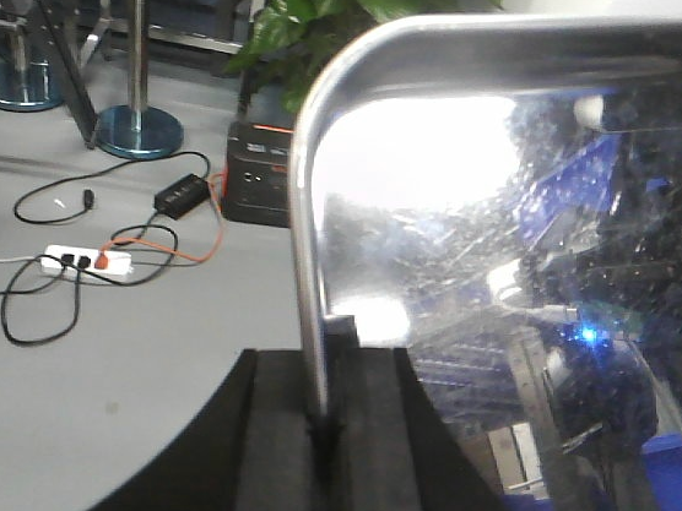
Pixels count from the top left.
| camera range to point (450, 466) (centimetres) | 8.6 |
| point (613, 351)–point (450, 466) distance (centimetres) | 13.7 |
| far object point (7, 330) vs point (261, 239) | point (261, 239) |
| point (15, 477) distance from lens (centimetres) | 111.8 |
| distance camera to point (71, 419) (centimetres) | 122.1 |
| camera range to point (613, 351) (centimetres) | 20.3 |
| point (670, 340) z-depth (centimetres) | 21.3 |
